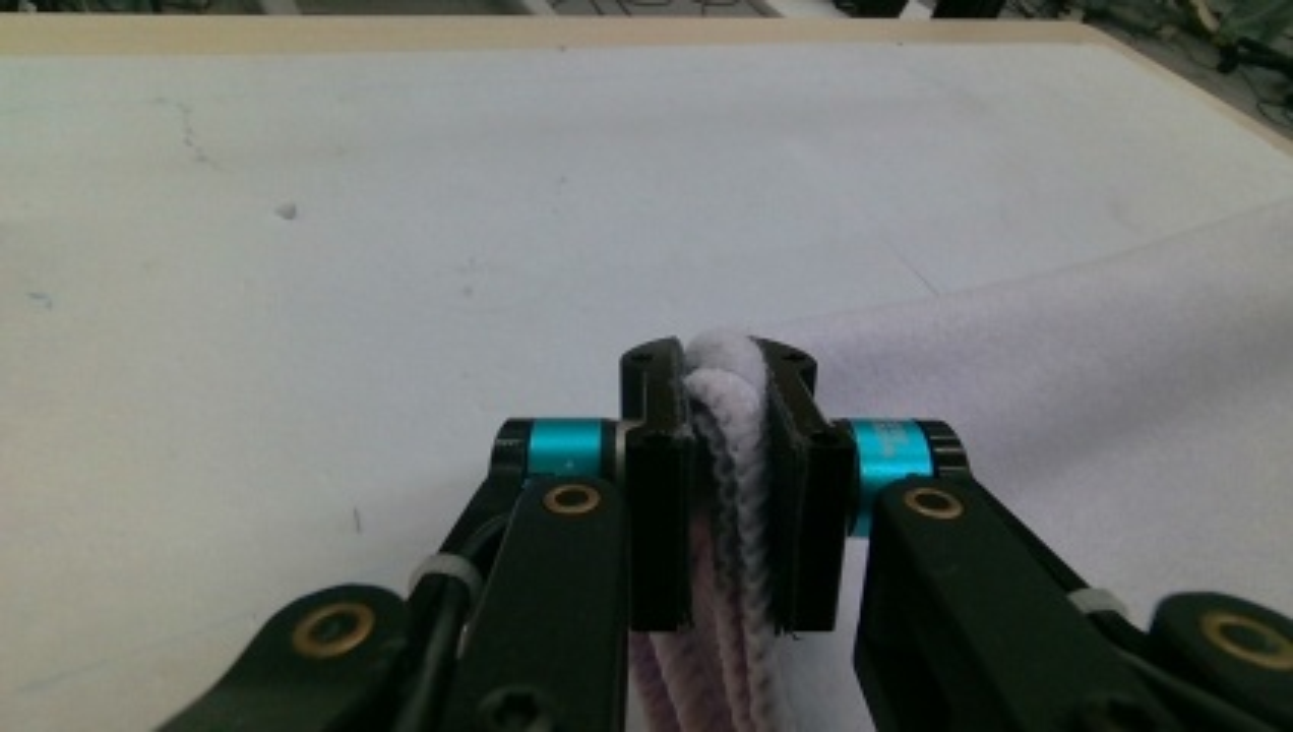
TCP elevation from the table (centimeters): 4.5
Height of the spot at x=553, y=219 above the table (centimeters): 0.0
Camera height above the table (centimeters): 13.1
